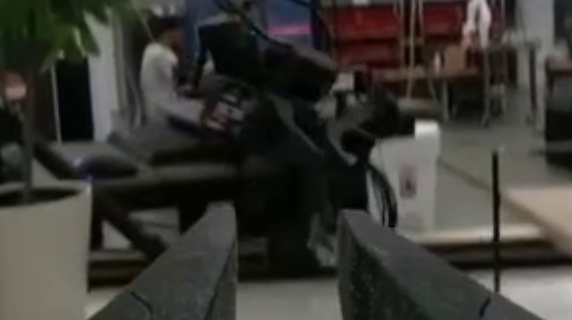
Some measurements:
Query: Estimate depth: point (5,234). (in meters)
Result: 0.618m
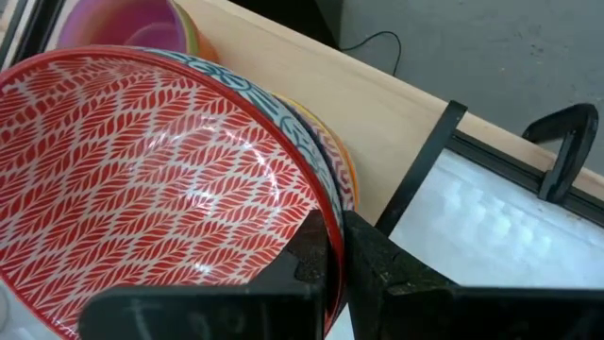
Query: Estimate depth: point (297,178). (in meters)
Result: 0.130m
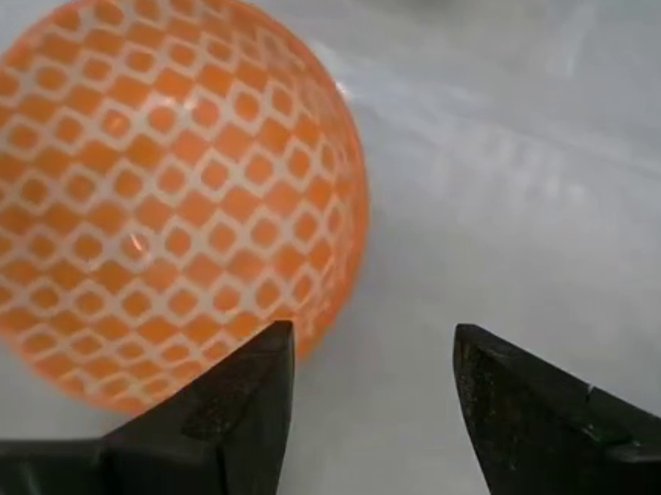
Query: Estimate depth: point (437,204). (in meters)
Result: 0.216m
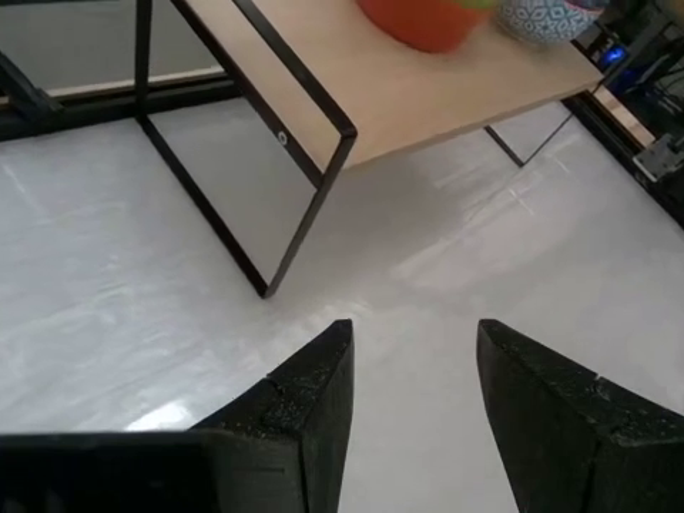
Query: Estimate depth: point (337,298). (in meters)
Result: 0.394m
